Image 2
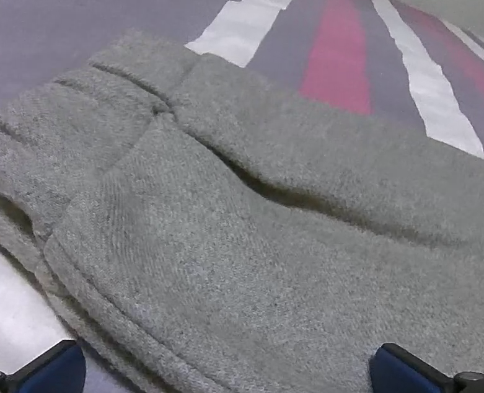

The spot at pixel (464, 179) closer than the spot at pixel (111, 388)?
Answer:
no
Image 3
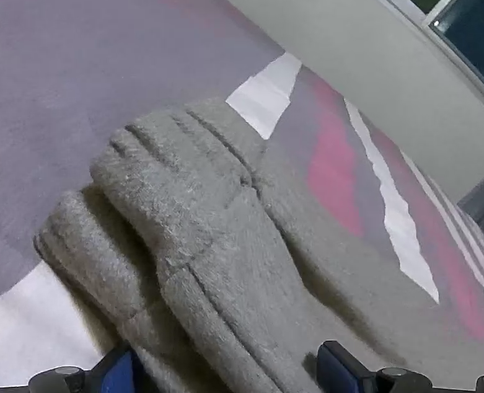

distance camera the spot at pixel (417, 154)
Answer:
It's 2.017 meters away.
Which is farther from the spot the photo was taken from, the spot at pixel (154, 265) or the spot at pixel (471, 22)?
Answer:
The spot at pixel (471, 22) is further away.
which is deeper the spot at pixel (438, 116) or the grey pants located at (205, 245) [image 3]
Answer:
The spot at pixel (438, 116) is further.
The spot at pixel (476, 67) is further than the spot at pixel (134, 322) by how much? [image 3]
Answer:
Something like 1.772 meters.
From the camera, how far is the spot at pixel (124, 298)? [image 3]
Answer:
Somewhere near 0.125 meters.
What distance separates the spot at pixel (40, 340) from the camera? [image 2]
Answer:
Maybe 0.121 meters.
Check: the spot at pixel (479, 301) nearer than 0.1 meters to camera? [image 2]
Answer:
no
